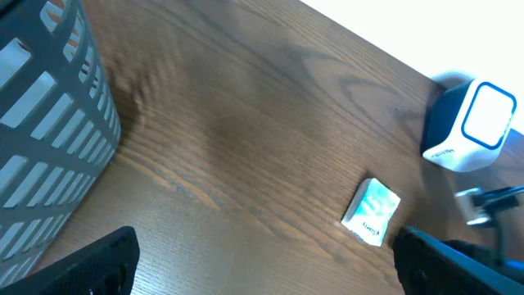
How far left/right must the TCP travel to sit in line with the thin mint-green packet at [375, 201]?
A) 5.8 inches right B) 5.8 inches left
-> A
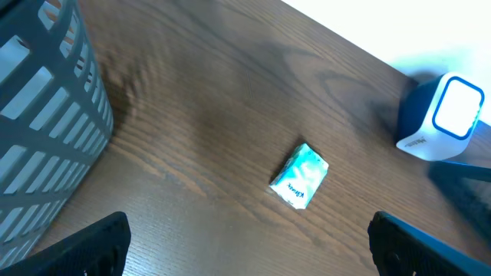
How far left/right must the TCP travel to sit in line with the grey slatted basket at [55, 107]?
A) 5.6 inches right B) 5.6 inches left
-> B
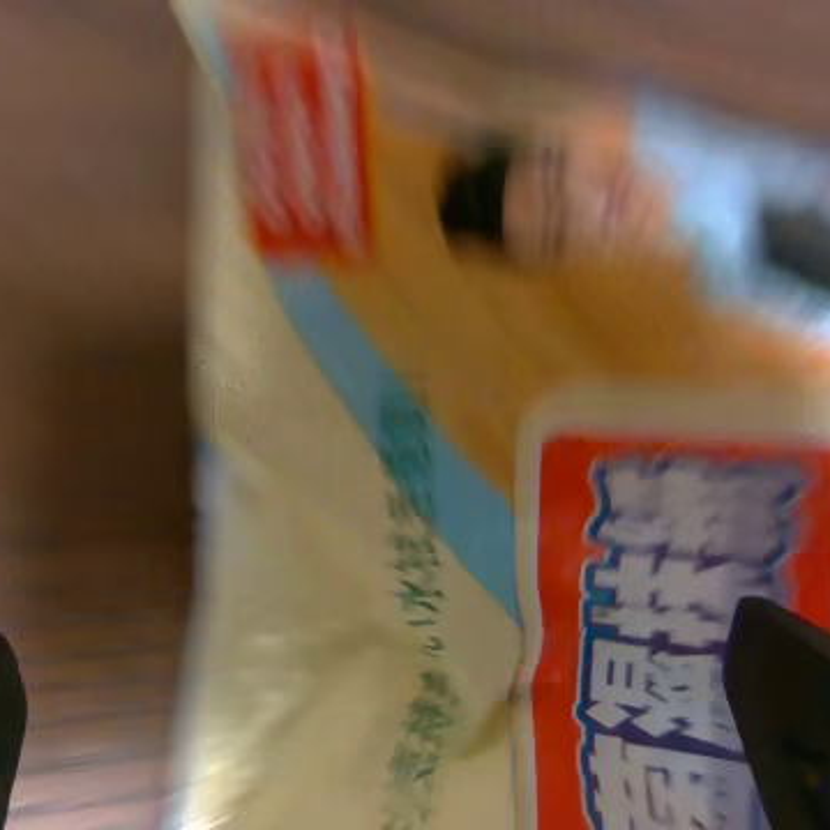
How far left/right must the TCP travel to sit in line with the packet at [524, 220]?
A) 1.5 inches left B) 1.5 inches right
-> B
